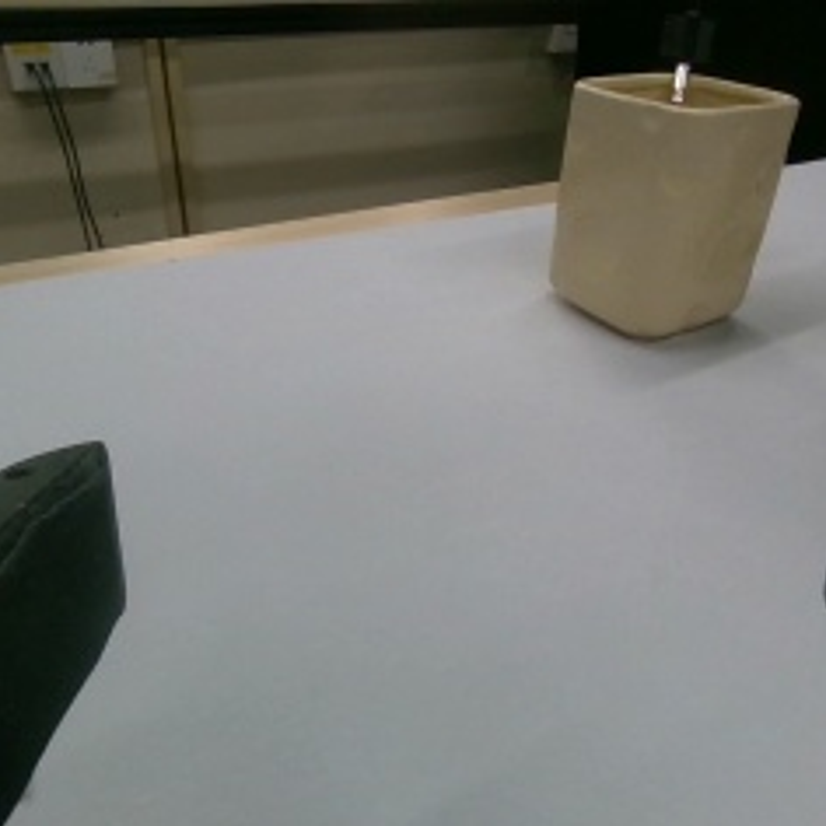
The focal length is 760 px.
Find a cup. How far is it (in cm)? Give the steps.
Location: (670, 197)
Opposite edges: (557, 189), (768, 222)
Apparent size = √((768 - 557)² + (222 - 189)²) = 214 px
Actual size ≈ 9.8 cm
Distance from the camera = focal length · actual size / apparent size = 760 · 9.8 / 214 = 34.8 cm
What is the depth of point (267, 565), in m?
0.233
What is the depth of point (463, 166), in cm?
182.2
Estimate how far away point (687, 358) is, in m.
0.353
